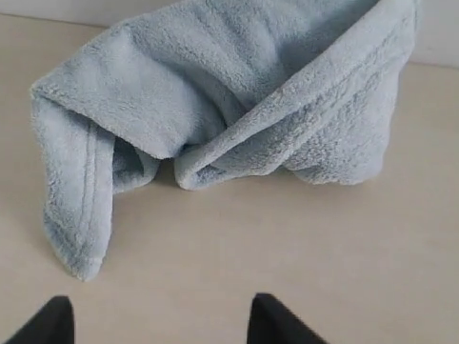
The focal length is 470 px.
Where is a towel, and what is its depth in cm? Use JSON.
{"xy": [241, 100], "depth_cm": 31.5}
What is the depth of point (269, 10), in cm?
30.0
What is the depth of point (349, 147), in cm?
31.0
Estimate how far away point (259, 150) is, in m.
0.32
